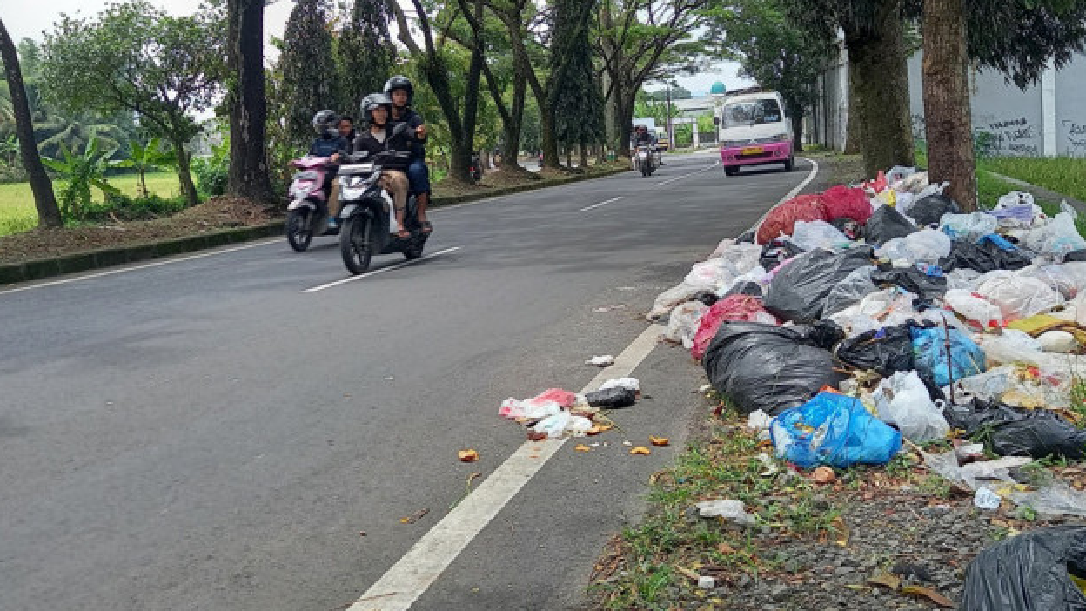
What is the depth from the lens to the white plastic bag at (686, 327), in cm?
664.5
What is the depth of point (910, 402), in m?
4.266
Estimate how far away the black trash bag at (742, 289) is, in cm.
687.1
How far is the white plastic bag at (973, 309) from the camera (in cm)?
561.7
